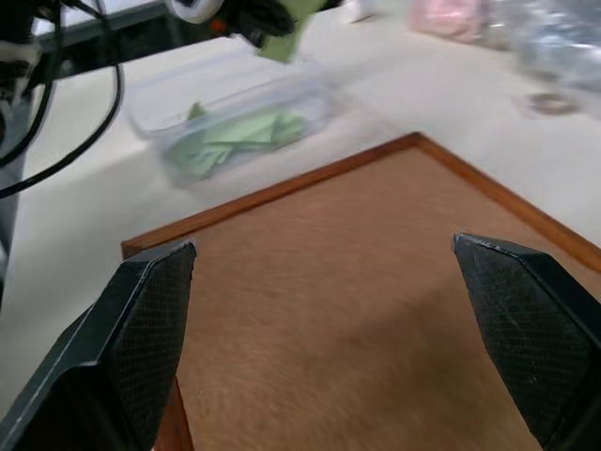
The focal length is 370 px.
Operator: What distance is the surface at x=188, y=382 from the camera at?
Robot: about 8.2 inches
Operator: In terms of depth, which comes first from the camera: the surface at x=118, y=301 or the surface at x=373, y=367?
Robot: the surface at x=118, y=301
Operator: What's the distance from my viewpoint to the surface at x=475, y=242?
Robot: about 3.6 inches
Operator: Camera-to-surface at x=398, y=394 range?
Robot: about 7.4 inches
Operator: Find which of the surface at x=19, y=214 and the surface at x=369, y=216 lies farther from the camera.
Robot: the surface at x=19, y=214
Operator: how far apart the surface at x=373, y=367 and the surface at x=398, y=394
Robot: about 0.7 inches
